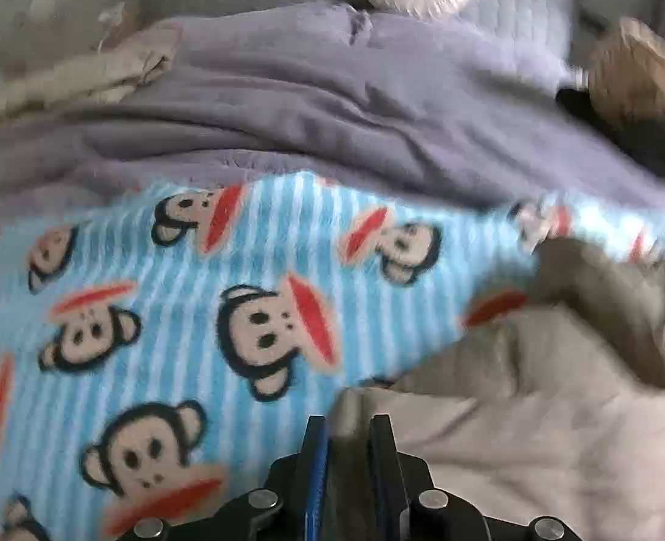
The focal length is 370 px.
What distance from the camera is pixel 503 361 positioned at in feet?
0.546

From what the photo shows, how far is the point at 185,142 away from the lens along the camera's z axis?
349mm

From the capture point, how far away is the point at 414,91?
0.452m

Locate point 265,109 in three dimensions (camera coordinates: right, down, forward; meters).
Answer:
(-0.073, -0.176, 0.372)

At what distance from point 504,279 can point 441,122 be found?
0.749 ft

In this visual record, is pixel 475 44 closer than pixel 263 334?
No

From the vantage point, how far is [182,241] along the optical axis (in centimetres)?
24.7

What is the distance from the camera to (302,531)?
0.197 ft

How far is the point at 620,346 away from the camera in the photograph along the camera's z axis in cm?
16.5

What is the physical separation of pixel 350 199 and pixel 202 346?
159mm

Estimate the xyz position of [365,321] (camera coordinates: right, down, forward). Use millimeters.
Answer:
(20, 31, 221)

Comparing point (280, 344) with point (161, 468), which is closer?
point (161, 468)

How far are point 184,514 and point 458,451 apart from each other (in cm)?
13.3

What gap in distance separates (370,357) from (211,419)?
9.5 cm

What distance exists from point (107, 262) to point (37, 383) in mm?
100

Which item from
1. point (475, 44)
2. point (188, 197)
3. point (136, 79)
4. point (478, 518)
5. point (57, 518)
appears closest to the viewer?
point (478, 518)

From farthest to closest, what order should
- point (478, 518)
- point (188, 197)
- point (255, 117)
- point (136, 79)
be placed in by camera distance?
point (136, 79)
point (255, 117)
point (188, 197)
point (478, 518)

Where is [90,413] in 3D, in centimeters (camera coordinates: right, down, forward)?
(-14.1, 7.5, 16.9)

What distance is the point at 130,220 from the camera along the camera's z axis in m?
0.253

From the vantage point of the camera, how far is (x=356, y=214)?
0.278 metres

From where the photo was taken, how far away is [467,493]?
12.4 cm

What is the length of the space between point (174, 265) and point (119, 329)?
0.057 m
